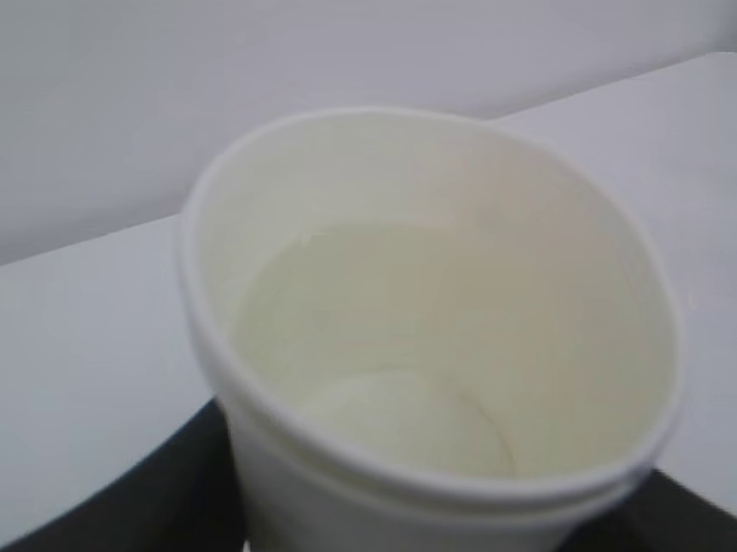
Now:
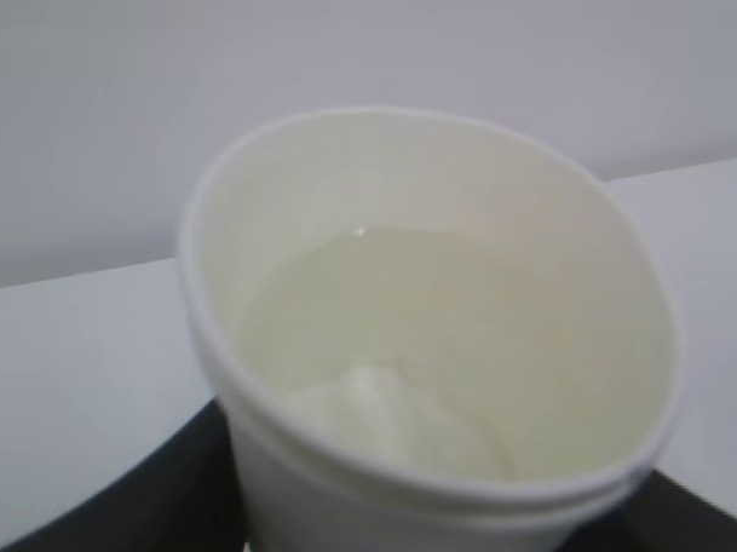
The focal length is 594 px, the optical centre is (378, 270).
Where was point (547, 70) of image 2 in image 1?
[248, 54]
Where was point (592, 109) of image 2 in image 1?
[309, 91]
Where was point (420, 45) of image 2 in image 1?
[87, 34]
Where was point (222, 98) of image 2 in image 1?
out of view
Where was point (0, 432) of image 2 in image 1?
out of view
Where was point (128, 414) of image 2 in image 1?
out of view
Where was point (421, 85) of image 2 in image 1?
[102, 77]
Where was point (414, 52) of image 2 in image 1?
[82, 42]
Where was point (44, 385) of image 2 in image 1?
out of view
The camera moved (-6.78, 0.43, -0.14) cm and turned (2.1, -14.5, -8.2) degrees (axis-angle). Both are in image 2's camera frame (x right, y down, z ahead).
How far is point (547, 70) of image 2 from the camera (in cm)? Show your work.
Same point in image 1: (248, 54)
Lens distortion: small
With the camera's turn undone = (248, 54) rotated by (-2.1, 14.5, 8.2) degrees = (430, 76)
Disparity in x = 430 - 547 = -117 px
Pixels from centre = 430 - 378 = 52 px
Depth = (focal length · move right - pixels from centre · move ahead) / disparity = (594 · (-6.78) - 52 · (-0.14)) / (-117) = (-4027.32 - (-7.28)) / (-117) = -4020.04 / (-117) = 34.4 cm
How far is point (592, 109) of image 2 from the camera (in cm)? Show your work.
Same point in image 1: (309, 91)
Lens distortion: small
With the camera's turn undone = (309, 91) rotated by (-2.1, 14.5, 8.2) degrees = (484, 116)
Disparity in x = 484 - 592 = -108 px
Pixels from centre = 484 - 378 = 106 px
Depth = (focal length · move right - pixels from centre · move ahead) / disparity = (594 · (-6.78) - 106 · (-0.14)) / (-108) = (-4027.32 - (-14.84)) / (-108) = -4012.48 / (-108) = 37.2 cm
